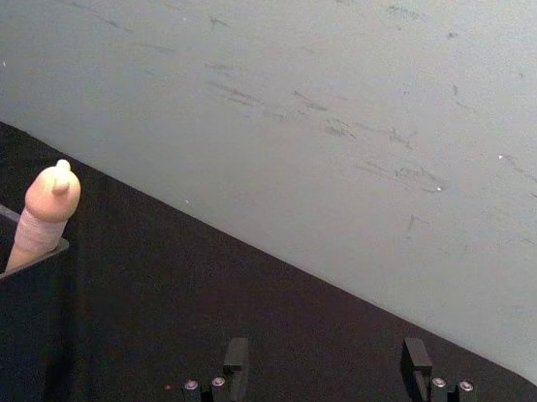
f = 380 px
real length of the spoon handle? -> 4.8 cm
